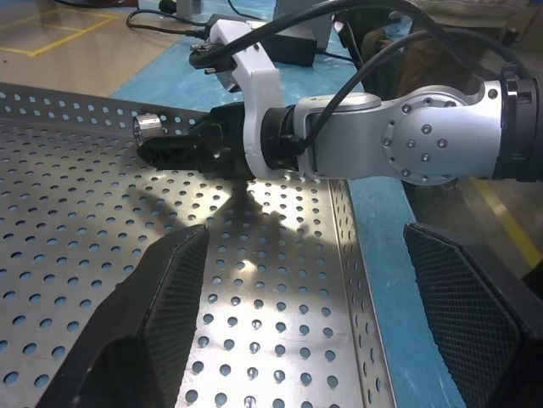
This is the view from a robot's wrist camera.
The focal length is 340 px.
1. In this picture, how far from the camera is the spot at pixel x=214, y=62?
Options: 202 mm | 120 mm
202 mm
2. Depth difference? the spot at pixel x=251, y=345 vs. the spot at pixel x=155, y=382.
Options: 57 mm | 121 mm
121 mm
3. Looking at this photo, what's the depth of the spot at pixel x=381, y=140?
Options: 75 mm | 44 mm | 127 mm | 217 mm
217 mm
